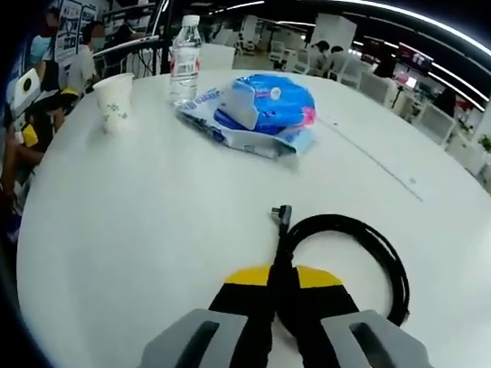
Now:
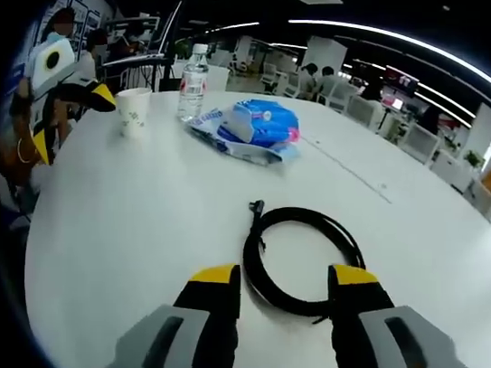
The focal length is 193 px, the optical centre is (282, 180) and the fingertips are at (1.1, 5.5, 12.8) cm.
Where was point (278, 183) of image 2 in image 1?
[291, 179]
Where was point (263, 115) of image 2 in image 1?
[270, 93]
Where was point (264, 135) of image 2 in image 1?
[272, 118]
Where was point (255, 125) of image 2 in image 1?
[259, 106]
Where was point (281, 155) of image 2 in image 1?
[294, 146]
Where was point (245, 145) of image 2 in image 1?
[248, 132]
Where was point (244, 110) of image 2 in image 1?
[246, 88]
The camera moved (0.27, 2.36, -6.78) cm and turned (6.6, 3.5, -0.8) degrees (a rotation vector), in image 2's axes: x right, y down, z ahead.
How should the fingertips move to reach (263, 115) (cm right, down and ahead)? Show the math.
In image 1: (270, 93)
Lens distortion: small
Corrected for the turn = (270, 93) rotated by (-6.6, -3.5, 0.8) degrees = (260, 118)
Disparity in x = 260 - 263 = -3 px, too small to triangulate
Estimated depth: about 32.9 cm
Right of the camera: about -3.3 cm
Down from the camera: about -11.5 cm
From the fingertips = (right, down, depth) - fingertips = (-3.3, -11.5, 32.9) - (1.1, 5.5, 12.8) = (-4.4, -17.0, 20.1) cm
Is that point where the fingertips would close? no
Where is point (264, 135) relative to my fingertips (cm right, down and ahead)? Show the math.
In image 1: (272, 118)
Lens distortion: small
Corrected for the turn = (272, 118) rotated by (-6.6, -3.5, 0.8) degrees = (261, 141)
Disparity in y = 141 - 135 = 6 px, too small to triangulate
Estimated depth: about 32.4 cm
Right of the camera = (x - centre x) * depth / focal length = (264 - 282) * 32.4 / 193 = -3.0 cm
Down from the camera = (y - centre y) * depth / focal length = (135 - 180) * 32.4 / 193 = -7.6 cm
From the fingertips = (right, down, depth) - fingertips = (-3.0, -7.6, 32.4) - (1.1, 5.5, 12.8) = (-4.1, -13.1, 19.6) cm
Is that point where the fingertips would close? no
